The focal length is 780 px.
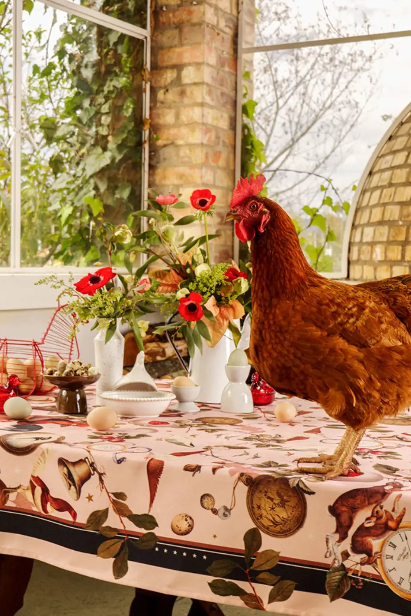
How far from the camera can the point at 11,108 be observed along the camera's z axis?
369cm

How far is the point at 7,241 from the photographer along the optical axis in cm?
369

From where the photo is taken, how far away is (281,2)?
4.70m

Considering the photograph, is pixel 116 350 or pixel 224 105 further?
pixel 224 105

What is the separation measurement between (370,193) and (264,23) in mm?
1320

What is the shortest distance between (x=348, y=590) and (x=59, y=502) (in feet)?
2.02

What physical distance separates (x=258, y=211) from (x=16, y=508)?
81cm

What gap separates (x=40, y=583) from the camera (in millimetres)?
3216

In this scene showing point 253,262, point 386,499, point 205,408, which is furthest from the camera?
point 205,408

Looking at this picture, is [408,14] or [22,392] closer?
[22,392]

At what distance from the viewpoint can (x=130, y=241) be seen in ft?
7.43

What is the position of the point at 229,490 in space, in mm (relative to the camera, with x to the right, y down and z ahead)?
(43, 332, 1430)

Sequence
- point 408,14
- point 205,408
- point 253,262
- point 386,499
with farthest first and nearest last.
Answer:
point 408,14 → point 205,408 → point 253,262 → point 386,499

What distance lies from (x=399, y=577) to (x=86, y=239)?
3.21 metres

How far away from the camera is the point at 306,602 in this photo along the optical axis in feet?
4.42

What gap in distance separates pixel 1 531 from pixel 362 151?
3.37 metres

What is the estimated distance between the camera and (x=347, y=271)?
4496 millimetres

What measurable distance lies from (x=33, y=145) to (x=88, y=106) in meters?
0.56

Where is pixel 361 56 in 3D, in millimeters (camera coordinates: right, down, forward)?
(908, -1461, 4451)

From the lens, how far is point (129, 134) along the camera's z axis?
4.60 metres

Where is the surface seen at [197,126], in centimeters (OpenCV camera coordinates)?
(-5, -108, 458)

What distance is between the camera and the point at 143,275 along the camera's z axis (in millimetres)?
2391

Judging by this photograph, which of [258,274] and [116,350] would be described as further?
[116,350]
